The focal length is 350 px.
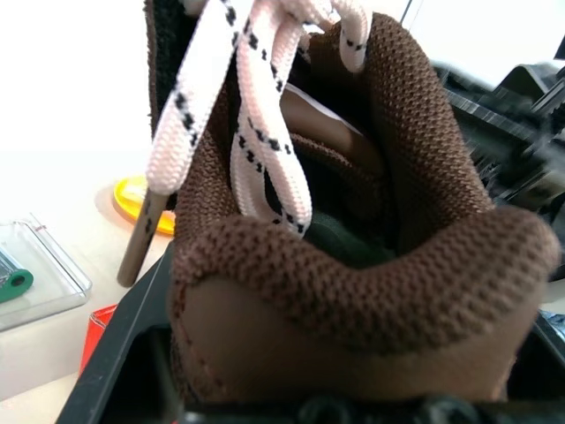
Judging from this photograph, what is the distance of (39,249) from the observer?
1.170 ft

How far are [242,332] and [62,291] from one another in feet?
1.11

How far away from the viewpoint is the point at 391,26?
62 mm

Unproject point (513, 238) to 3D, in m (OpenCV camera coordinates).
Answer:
(0.033, 0.004, 0.049)

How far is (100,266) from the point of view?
37.1 centimetres

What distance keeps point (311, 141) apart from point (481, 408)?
2.15 inches

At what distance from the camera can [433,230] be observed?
6.1 cm

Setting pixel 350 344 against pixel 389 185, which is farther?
pixel 389 185

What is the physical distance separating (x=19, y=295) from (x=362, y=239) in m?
0.34

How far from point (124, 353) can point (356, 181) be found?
5.5cm

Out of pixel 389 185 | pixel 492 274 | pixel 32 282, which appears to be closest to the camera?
pixel 492 274

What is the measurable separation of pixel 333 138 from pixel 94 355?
6.1 cm

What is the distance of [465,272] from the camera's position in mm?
49

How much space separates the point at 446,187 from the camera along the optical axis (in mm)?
60

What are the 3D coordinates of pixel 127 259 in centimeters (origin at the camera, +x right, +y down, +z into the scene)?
(-3.5, 1.0, 7.7)

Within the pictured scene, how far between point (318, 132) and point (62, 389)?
28.8cm

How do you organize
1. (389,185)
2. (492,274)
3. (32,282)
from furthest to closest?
(32,282) → (389,185) → (492,274)

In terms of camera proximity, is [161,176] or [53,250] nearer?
[161,176]

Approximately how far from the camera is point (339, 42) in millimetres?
67

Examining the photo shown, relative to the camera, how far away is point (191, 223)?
6.1 centimetres

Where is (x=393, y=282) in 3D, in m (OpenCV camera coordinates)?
(0.016, 0.010, 0.051)

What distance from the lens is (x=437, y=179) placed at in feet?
0.20

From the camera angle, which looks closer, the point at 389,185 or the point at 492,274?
the point at 492,274
